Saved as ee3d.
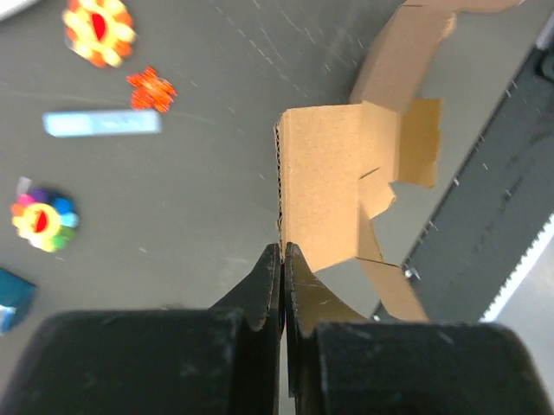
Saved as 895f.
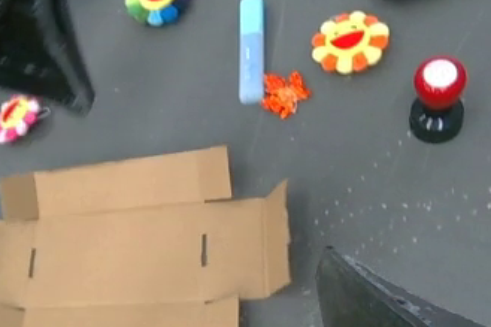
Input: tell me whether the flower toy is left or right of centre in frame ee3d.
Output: left
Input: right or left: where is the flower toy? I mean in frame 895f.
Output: right
